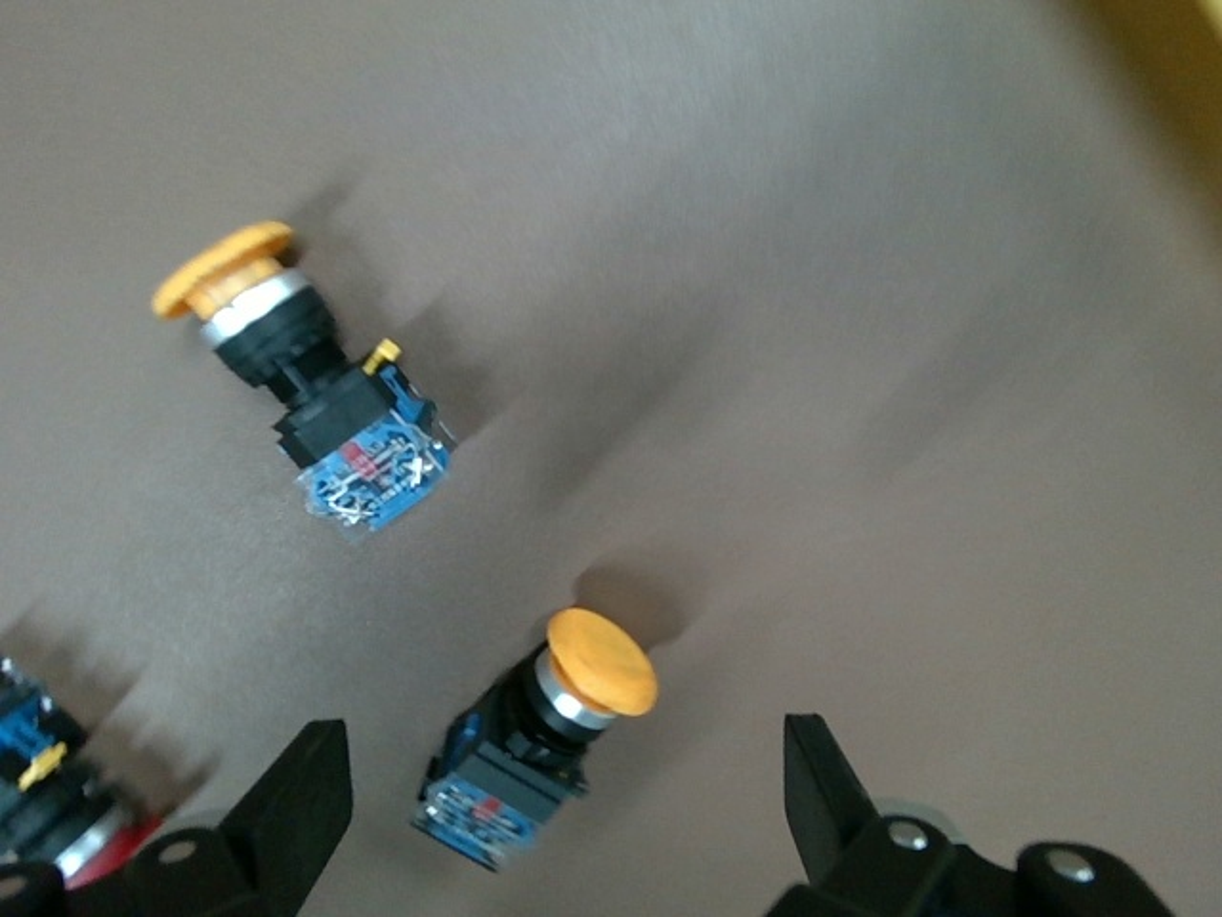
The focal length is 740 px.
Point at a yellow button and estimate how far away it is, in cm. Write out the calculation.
Position in the image: (600, 660)
Opposite edges: (551, 619), (650, 708)
Span in the image = sqrt((650 - 551)^2 + (708 - 619)^2) = 133 px
Actual span ≈ 3.8 cm
Distance from the camera = focal length * actual span / span in the image = 740 * 3.8 / 133 = 21.1 cm
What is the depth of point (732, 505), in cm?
22.6
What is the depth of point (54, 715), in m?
0.231
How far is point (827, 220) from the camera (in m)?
0.203
